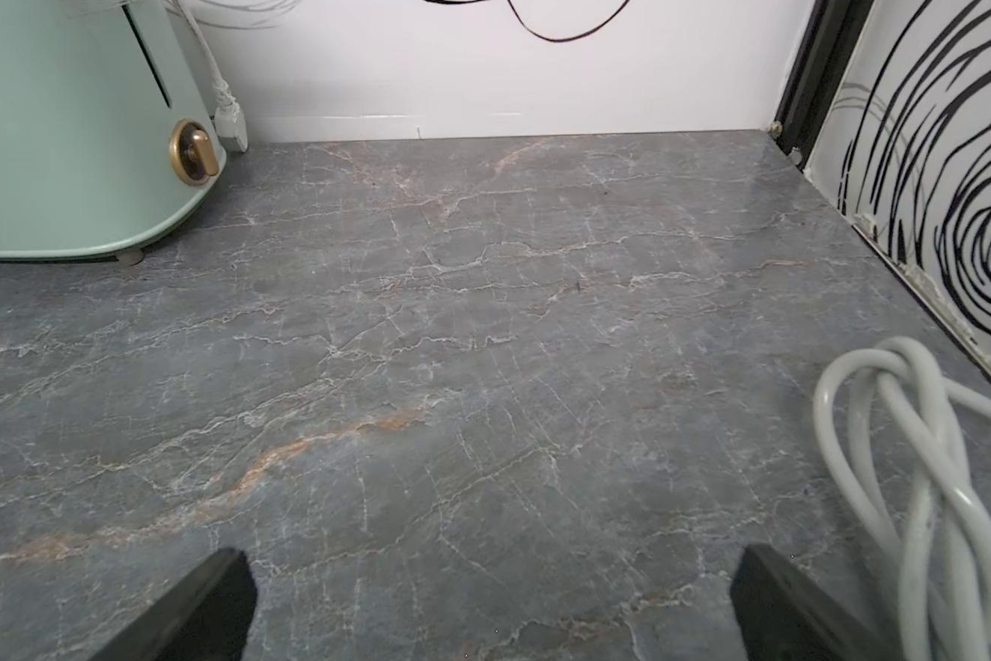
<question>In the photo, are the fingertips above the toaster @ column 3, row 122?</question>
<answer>No.</answer>
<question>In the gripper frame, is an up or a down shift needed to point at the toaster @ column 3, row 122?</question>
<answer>It's up.</answer>
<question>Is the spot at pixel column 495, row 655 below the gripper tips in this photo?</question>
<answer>Yes.</answer>
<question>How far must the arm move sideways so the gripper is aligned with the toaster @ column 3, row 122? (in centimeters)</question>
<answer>24.7 cm to the left, approximately.</answer>
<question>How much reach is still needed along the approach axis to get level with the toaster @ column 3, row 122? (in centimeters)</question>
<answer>Something like 19.2 cm.</answer>
